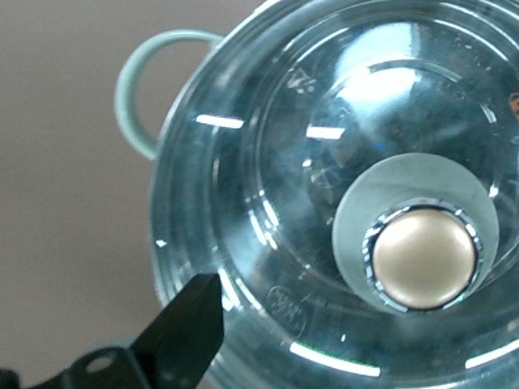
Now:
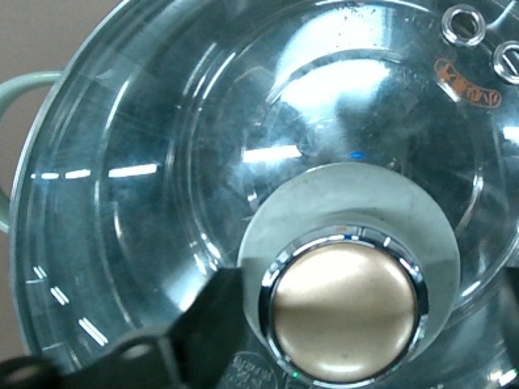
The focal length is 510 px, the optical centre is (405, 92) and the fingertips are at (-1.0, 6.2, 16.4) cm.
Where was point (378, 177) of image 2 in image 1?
[454, 170]
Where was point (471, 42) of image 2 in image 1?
out of view
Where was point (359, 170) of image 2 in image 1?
[442, 162]
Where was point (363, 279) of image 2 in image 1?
[442, 238]
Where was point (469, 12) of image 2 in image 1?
out of view
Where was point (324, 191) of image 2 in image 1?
[414, 172]
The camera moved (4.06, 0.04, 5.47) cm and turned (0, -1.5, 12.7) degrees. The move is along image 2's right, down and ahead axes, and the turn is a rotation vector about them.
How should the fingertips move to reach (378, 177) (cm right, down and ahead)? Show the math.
In image 1: (454, 170)
Lens distortion: small
Corrected for the turn = (454, 170) rotated by (0, 1.5, -12.7) degrees = (483, 156)
Parallax in x = 483 - 378 = 105 px
Pixels from centre = 483 - 405 = 78 px
Depth = (focal length * move right - pixels from centre * move ahead) / parallax = (510 * 4.06 - 78 * 5.47) / 105 = (2070.6 - 426.66) / 105 = 1643.94 / 105 = 15.7 cm
Right of the camera = (x - centre x) * depth / focal length = (378 - 405) * 15.7 / 510 = -0.8 cm
Down from the camera = (y - centre y) * depth / focal length = (177 - 92) * 15.7 / 510 = 2.6 cm
Offset = (right, down, depth) - fingertips = (-0.8, 2.6, 15.7) - (-1.0, 6.2, 16.4) = (0.2, -3.6, -0.7) cm
Between the fingers? no
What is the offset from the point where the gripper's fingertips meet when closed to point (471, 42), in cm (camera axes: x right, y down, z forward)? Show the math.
In image 1: out of view, so can't triangulate
Estimated depth ≈ 18.9 cm
Right of the camera = (x - centre x) * depth / focal length = (471 - 405) * 18.9 / 510 = 2.4 cm
Down from the camera = (y - centre y) * depth / focal length = (42 - 92) * 18.9 / 510 = -1.9 cm
Offset = (right, down, depth) - fingertips = (2.4, -1.9, 18.9) - (-1.0, 6.2, 16.4) = (3.4, -8.1, 2.5) cm
Between the fingers? no
